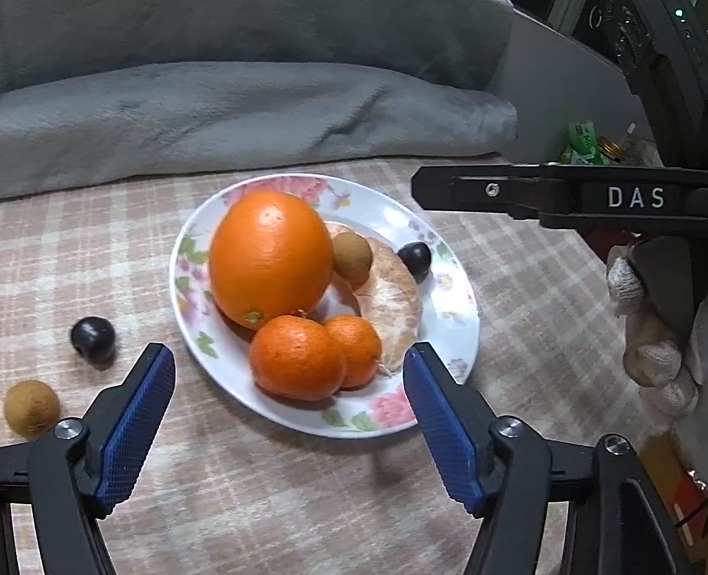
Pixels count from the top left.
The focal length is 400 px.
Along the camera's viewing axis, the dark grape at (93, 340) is 16.1 cm out.
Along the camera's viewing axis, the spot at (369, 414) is 17.9 cm out.
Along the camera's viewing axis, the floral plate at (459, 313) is 23.7 cm out.
